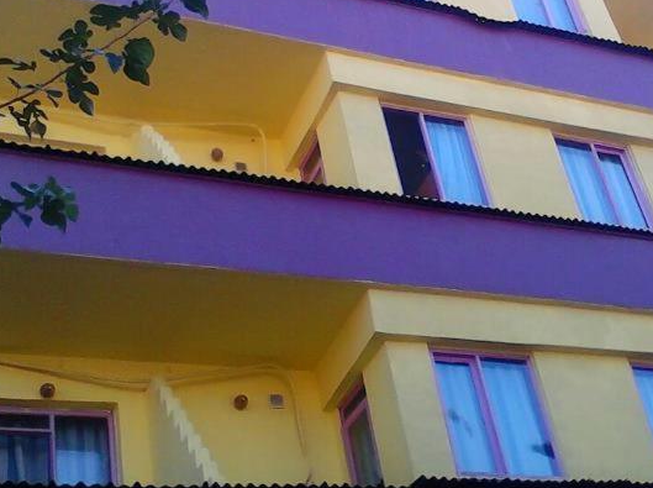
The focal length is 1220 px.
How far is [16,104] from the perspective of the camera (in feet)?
39.3

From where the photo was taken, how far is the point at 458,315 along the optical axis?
442 inches

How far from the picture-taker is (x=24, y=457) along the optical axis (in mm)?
10423

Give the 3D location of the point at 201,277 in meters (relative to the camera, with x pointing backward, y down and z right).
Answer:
(-10.46, 0.28, -1.05)

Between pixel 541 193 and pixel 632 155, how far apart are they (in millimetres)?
1840

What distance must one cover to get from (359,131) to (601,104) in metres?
3.46

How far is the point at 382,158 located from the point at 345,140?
423 mm

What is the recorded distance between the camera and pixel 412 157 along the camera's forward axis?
12.9 m

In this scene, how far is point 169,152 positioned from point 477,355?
3624 millimetres

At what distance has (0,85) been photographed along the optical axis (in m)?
12.6

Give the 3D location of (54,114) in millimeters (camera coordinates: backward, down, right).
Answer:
(-12745, -1333, -2776)

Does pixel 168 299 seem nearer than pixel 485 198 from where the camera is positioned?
Yes

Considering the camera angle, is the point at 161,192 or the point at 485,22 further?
the point at 485,22

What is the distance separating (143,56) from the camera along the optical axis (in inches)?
288

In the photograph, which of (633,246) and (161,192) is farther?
(633,246)

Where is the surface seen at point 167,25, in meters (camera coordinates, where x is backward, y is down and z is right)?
(-7.78, -1.38, -1.00)

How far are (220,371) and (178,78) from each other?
3.29 metres

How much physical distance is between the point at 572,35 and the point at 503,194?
2.93 metres

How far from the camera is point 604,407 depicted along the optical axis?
11.3 m

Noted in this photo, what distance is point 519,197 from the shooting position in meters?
12.9

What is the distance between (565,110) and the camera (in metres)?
14.0
